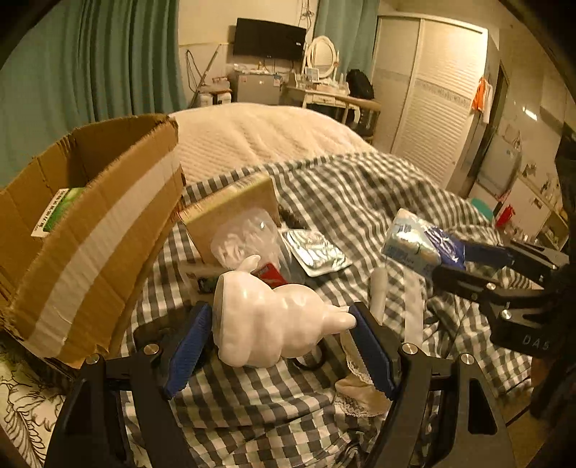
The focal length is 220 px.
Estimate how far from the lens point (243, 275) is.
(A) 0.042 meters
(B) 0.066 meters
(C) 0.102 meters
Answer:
(C)
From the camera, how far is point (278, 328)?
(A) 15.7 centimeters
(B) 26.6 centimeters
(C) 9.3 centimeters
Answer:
(C)
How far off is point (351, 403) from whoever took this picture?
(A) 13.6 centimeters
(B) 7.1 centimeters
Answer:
(A)
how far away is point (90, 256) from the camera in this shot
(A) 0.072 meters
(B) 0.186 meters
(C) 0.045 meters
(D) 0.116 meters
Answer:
(D)
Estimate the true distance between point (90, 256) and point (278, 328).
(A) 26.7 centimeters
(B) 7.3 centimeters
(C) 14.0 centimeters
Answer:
(C)
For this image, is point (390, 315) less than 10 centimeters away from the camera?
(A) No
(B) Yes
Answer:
(A)
